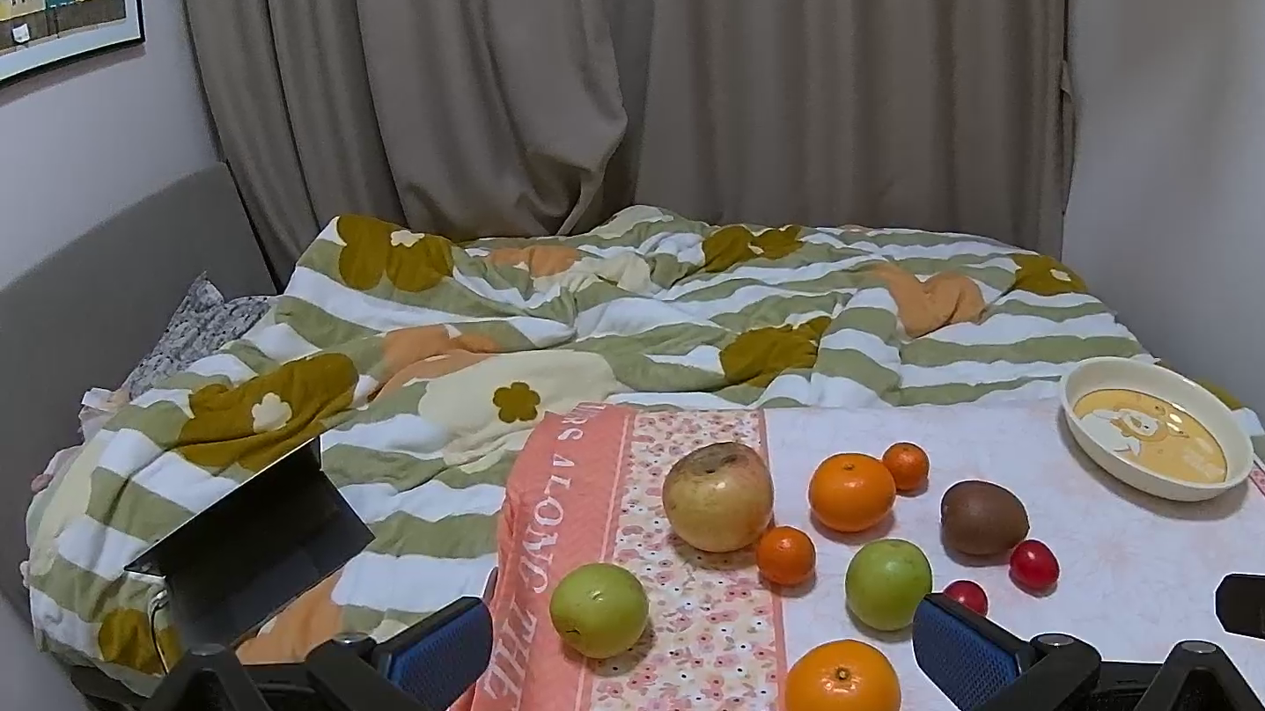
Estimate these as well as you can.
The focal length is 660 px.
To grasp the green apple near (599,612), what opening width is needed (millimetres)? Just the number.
54
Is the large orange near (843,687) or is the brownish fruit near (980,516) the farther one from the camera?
brownish fruit
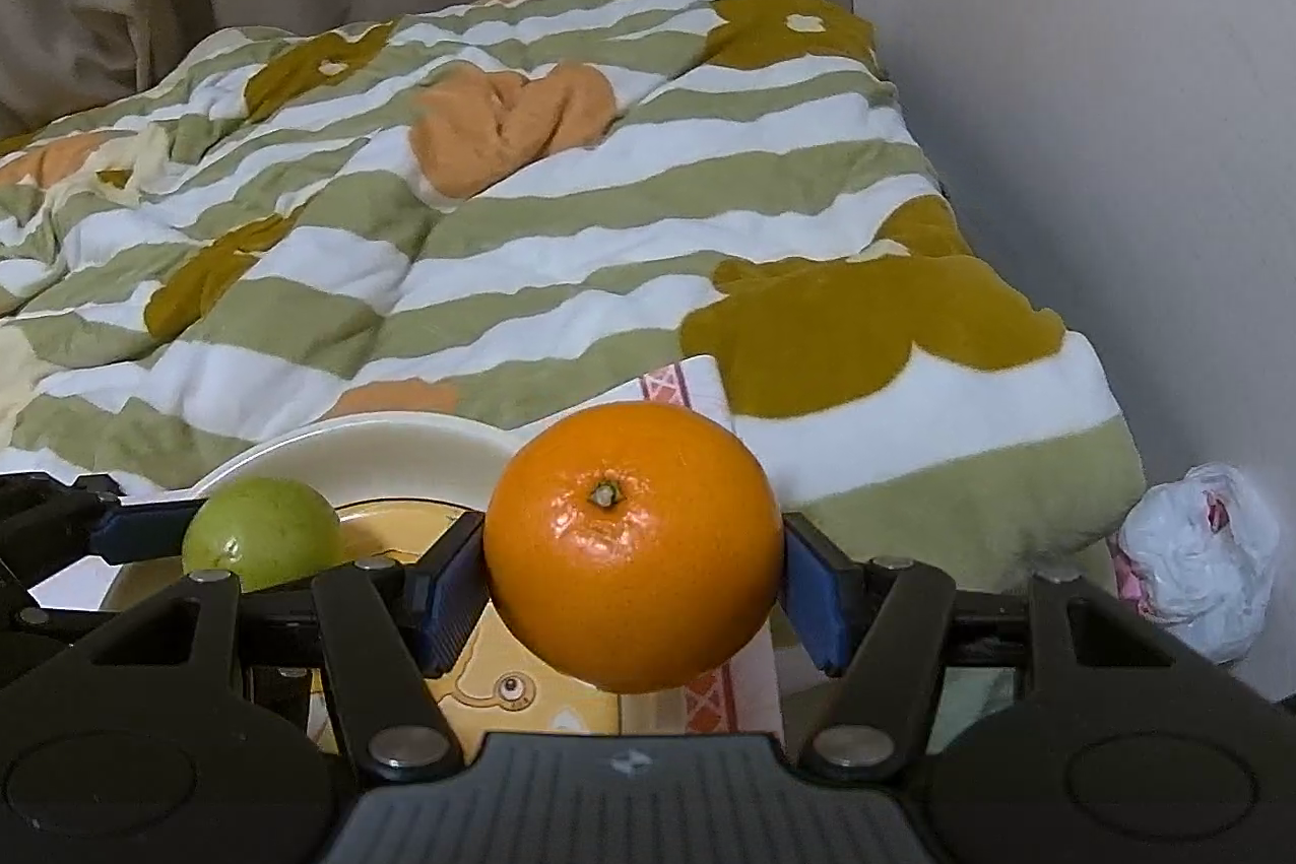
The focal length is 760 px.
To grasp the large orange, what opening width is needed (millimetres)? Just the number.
48
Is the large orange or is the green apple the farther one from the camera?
green apple
